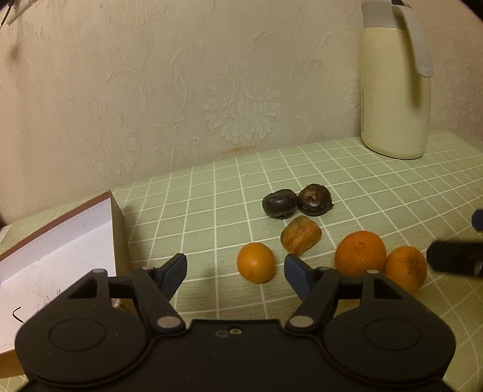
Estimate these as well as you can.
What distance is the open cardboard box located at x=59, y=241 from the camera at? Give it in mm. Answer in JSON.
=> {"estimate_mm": 263}
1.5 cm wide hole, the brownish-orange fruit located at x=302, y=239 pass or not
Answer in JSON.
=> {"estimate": false}
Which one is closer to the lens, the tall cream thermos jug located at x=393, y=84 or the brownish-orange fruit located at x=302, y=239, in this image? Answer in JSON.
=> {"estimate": "brownish-orange fruit"}
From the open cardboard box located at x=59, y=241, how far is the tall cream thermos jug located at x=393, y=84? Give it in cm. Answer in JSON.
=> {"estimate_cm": 55.5}
